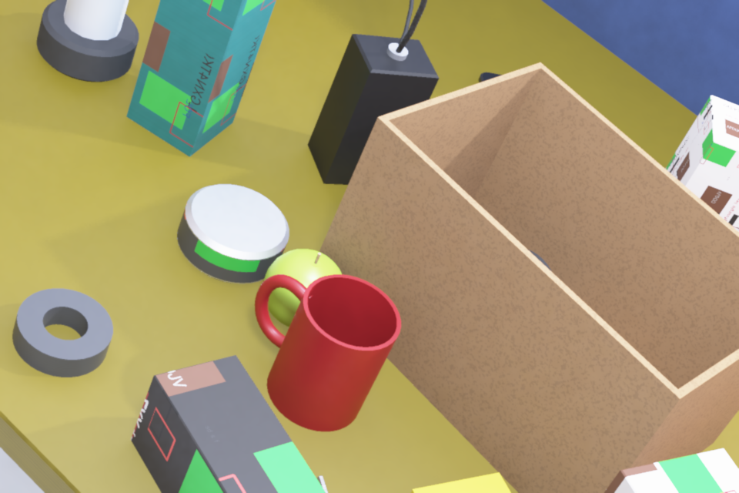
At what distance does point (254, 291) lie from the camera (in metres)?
1.129

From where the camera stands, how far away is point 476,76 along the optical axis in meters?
1.467

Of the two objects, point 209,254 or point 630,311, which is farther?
point 630,311

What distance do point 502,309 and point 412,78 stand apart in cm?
25.7

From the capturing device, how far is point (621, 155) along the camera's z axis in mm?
1155

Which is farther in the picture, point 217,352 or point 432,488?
point 217,352

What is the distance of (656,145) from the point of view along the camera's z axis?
148.9 centimetres

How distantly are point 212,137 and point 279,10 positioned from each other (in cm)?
23.7

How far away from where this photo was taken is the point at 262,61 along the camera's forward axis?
1359mm

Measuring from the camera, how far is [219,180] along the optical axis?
1212mm

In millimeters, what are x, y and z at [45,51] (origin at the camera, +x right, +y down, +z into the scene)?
(-280, -168, 1240)

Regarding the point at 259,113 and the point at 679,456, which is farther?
the point at 259,113

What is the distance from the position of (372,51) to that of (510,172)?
0.528 ft

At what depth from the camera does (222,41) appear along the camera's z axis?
1.145 metres

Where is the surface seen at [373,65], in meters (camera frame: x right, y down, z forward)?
(0.003, -0.148, 1.180)

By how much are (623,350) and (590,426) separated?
0.070m

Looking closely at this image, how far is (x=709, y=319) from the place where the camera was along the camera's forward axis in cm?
114.2

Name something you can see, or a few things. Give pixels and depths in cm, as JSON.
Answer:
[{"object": "can", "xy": [232, 233], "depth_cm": 111.6}]
